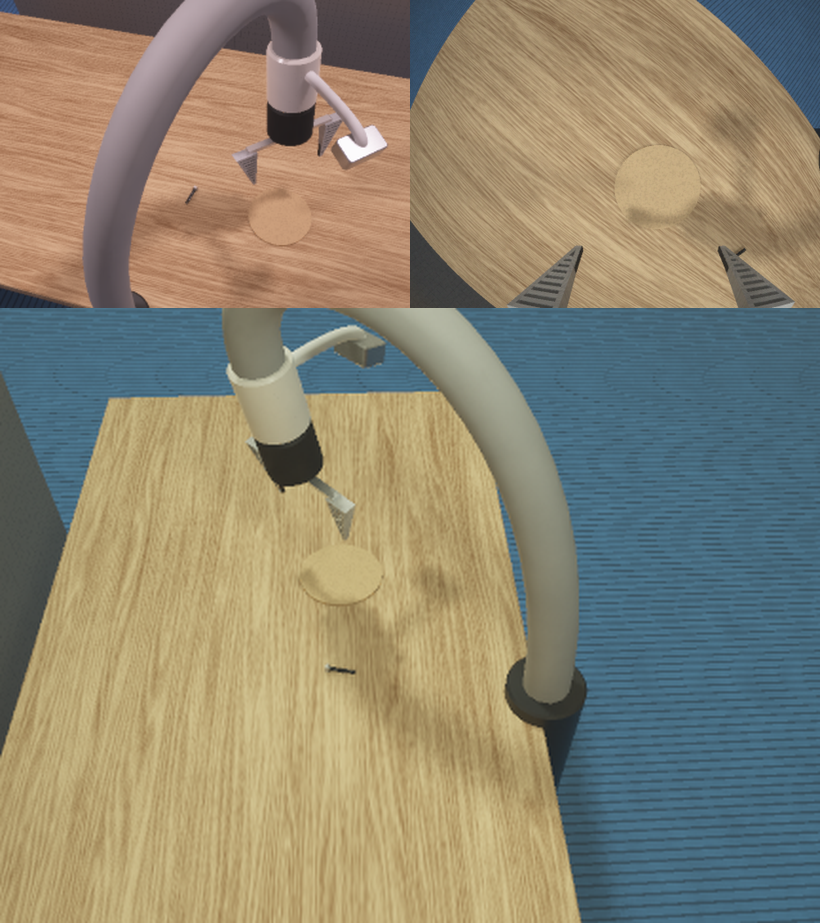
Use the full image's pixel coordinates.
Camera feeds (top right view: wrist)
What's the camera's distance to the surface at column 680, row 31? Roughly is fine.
Approx. 0.25 metres.

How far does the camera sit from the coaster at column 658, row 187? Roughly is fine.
Approx. 0.26 metres.

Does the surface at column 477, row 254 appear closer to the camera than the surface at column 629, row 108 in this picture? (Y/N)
N.

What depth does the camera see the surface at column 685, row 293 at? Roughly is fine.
Approx. 0.28 metres.

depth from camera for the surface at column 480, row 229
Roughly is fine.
Approx. 0.29 metres.

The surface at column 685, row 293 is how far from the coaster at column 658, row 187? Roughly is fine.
Approx. 0.17 metres.

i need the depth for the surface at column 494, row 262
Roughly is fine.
Approx. 0.30 metres.

